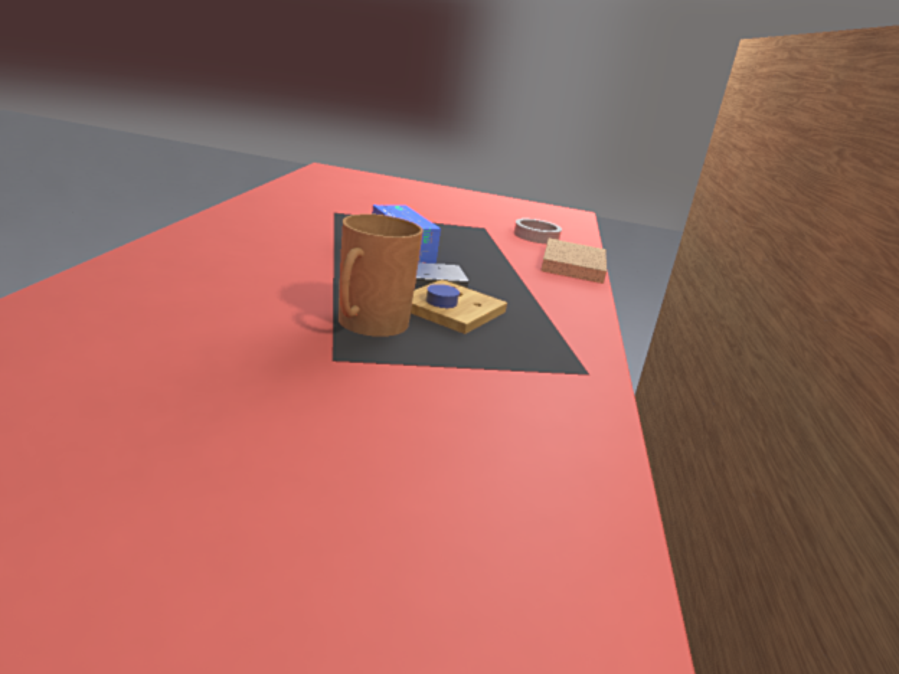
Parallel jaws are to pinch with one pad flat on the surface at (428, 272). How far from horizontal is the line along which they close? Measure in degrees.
88
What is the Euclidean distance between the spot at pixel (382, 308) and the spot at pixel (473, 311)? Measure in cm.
14.1
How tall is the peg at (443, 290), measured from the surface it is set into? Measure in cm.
1.7
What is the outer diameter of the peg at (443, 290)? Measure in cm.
4.3
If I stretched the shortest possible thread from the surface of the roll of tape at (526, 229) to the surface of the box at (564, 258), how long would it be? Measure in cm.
4.0
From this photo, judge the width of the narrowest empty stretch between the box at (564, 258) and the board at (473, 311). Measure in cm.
21.8
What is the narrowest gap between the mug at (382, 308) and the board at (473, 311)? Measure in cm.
1.5
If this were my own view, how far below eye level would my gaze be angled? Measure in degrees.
24
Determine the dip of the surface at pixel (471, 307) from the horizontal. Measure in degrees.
1
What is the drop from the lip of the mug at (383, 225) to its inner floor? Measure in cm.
12.0
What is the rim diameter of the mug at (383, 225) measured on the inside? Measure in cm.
8.7
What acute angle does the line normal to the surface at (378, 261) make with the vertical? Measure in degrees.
89
